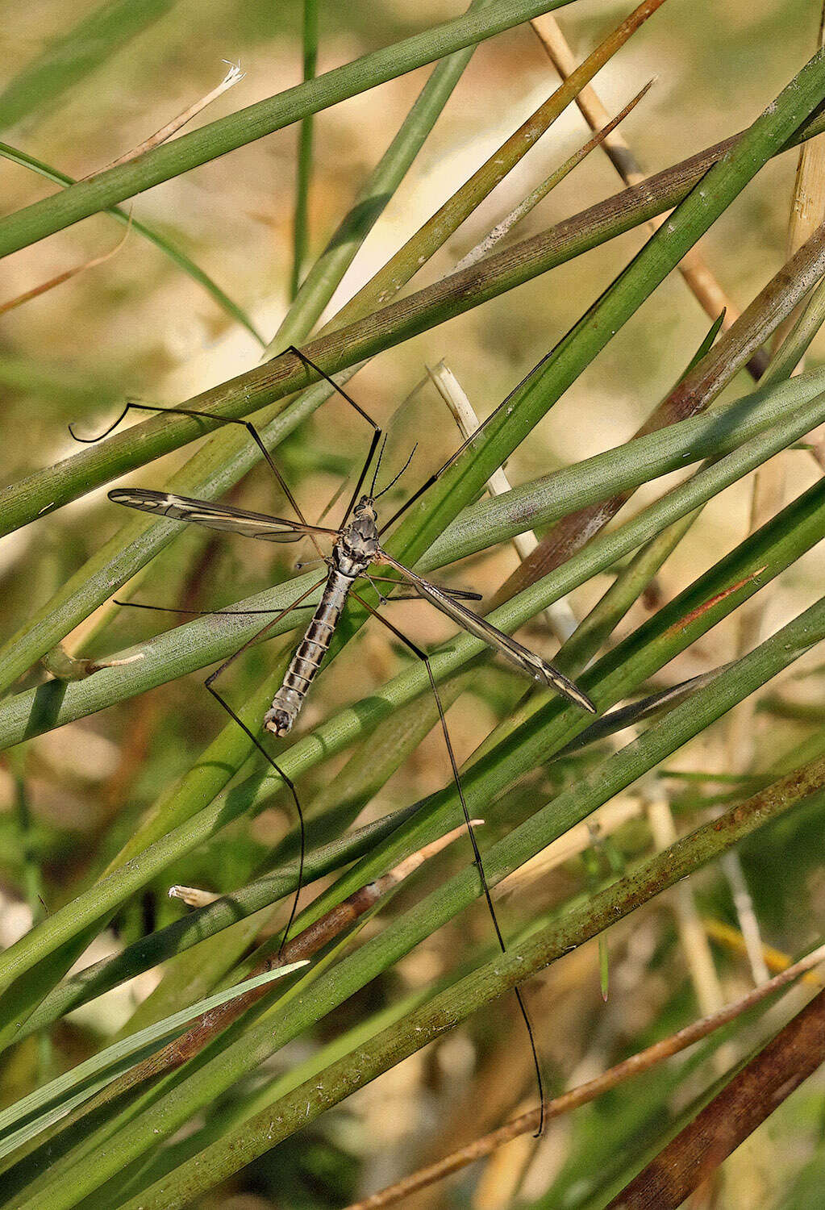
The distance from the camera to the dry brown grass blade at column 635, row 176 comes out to 8 cm.
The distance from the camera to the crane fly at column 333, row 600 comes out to 6 cm.
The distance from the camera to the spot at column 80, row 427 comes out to 8 cm.
